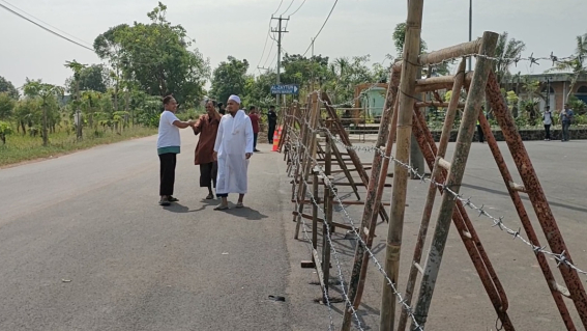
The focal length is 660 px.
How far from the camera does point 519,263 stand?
696cm

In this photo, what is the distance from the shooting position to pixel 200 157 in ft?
36.7

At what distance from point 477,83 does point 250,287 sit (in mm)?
3819

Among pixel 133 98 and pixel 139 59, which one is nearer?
pixel 133 98

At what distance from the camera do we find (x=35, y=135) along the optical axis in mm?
34188

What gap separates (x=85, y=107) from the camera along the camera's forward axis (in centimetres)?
3685

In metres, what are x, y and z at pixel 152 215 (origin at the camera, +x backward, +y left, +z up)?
(-9.66, 2.06, -0.73)

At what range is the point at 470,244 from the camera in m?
3.61

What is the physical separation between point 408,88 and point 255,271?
11.7ft

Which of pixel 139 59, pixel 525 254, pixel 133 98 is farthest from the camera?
pixel 139 59

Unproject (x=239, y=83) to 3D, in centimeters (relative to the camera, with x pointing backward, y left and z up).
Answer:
(-7434, 606, 920)

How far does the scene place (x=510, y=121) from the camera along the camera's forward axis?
2885 millimetres

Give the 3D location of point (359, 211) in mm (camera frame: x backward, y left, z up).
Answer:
(-10703, -1066, -734)

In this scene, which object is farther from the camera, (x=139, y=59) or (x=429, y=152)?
(x=139, y=59)

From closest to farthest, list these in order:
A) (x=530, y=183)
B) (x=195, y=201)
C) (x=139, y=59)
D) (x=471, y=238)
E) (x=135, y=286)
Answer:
(x=530, y=183), (x=471, y=238), (x=135, y=286), (x=195, y=201), (x=139, y=59)

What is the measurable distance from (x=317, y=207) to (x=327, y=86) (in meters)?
35.5

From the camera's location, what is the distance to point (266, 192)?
487 inches

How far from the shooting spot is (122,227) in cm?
869

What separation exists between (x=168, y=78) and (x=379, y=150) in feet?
225

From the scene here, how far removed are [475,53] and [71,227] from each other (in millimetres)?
7013

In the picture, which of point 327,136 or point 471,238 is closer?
point 471,238

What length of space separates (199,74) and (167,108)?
67182 mm

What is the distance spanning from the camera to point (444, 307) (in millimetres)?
5512
